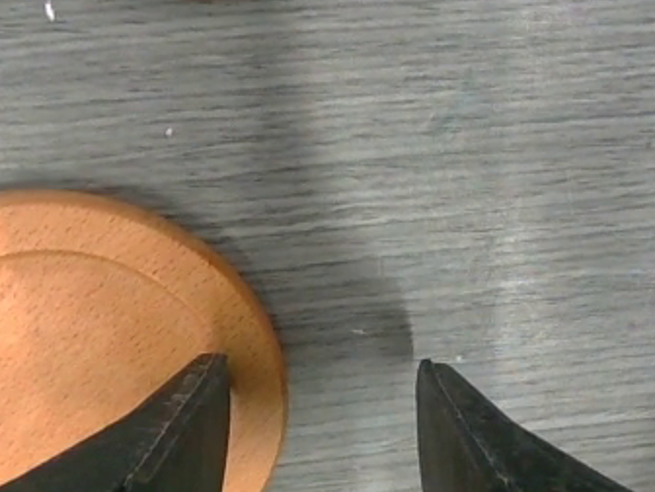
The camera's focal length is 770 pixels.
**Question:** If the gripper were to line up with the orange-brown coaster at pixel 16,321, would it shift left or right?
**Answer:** left

